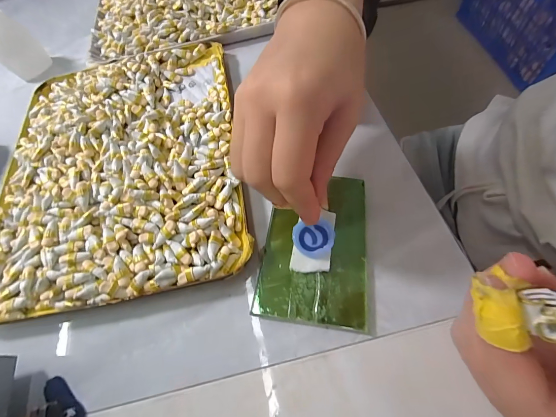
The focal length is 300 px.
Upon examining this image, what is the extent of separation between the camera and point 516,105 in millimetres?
324

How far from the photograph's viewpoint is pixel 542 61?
1042 millimetres

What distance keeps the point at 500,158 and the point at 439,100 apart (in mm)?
1049

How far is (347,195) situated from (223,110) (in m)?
0.130

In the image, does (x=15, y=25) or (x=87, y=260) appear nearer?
(x=87, y=260)

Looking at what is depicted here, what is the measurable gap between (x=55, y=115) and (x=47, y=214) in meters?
0.101

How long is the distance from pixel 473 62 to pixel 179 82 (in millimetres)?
1299

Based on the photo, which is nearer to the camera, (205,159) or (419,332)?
(419,332)

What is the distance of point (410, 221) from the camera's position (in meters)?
0.205

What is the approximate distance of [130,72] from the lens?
27.2 centimetres

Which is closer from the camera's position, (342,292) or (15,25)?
(342,292)

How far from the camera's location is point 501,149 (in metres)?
0.315

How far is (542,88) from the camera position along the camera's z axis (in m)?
0.320

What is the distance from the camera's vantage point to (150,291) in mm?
190

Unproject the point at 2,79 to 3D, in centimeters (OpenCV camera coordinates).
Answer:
(-32.2, -15.1, 32.5)

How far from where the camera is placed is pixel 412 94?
123.7 cm

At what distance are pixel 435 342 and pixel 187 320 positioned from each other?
14.7 cm

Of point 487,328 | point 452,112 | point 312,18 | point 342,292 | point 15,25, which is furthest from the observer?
point 452,112

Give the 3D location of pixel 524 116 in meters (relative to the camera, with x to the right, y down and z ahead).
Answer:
(0.247, -0.094, 0.305)

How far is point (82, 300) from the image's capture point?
194 millimetres

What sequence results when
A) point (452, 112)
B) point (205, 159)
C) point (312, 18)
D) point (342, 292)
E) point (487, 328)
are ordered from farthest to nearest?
point (452, 112), point (205, 159), point (342, 292), point (312, 18), point (487, 328)

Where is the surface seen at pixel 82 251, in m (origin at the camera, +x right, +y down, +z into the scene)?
(-0.138, 0.030, 0.205)

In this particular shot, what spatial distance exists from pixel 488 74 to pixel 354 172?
1.269m
